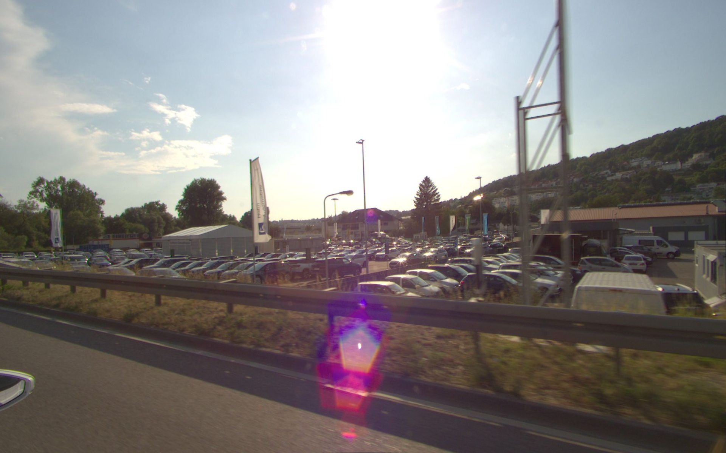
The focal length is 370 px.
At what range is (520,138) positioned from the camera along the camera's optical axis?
4785 mm

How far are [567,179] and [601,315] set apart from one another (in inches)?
252

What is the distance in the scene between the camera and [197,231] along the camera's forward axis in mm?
57186

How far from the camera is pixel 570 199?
493cm

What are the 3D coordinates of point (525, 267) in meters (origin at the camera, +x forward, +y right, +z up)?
(4.79, 2.09, -0.42)

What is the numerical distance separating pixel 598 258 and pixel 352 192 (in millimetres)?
21207

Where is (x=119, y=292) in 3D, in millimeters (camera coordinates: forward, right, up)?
(8778, -5773, -1350)

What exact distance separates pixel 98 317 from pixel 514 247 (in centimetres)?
4687

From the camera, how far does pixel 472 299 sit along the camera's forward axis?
6.67 metres

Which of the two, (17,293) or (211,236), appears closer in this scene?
(17,293)

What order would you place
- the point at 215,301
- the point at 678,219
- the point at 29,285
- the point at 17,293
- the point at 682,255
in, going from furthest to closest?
1. the point at 678,219
2. the point at 682,255
3. the point at 29,285
4. the point at 17,293
5. the point at 215,301

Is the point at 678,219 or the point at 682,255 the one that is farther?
the point at 678,219

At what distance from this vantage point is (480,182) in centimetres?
4753

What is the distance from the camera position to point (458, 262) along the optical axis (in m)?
28.1

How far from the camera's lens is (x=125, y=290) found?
23.1ft

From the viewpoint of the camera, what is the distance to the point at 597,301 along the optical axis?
30.6 ft

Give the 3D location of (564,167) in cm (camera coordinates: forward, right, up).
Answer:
(453, 246, 78)

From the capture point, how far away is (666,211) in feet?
258

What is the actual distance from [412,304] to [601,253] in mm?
21865

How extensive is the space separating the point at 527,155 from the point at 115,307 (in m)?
7.76

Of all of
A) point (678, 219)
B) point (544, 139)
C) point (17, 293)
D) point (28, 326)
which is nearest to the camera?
point (544, 139)

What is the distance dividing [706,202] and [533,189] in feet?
341

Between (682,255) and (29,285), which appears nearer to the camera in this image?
(29,285)
